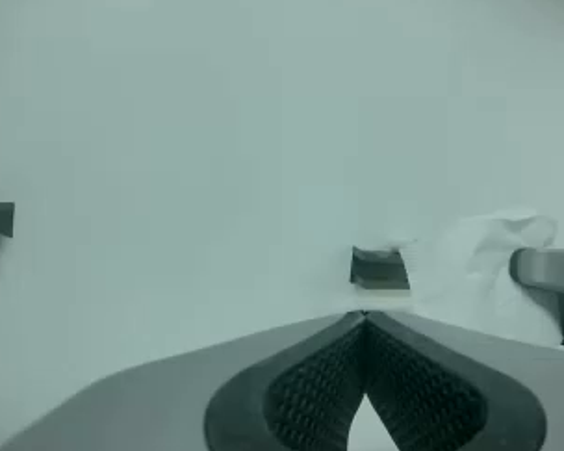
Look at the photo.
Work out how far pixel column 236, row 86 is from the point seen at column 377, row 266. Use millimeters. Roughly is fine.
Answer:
604 millimeters.
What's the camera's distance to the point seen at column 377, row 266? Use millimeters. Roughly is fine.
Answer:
718 millimeters.
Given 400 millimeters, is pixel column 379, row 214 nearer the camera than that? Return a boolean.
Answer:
False
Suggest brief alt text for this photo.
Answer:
Gripper over a pale surface
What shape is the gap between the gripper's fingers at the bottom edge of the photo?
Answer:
It is roughly triangular, narrowing to a point at the top.
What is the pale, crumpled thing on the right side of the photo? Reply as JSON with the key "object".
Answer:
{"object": "crumpled white tissue or cloth"}
